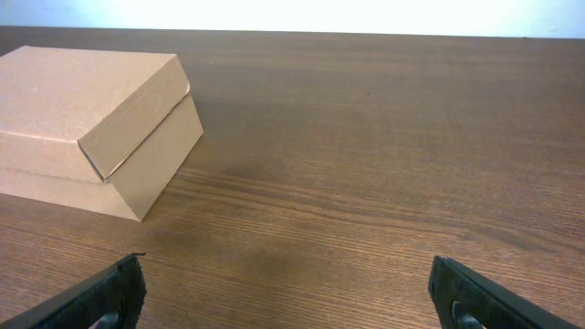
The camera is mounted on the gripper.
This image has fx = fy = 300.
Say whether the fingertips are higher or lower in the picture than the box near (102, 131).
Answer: lower
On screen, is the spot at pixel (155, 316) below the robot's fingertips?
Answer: yes
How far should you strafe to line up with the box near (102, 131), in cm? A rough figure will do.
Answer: 14 cm to the left
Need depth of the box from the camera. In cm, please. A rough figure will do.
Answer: 22 cm
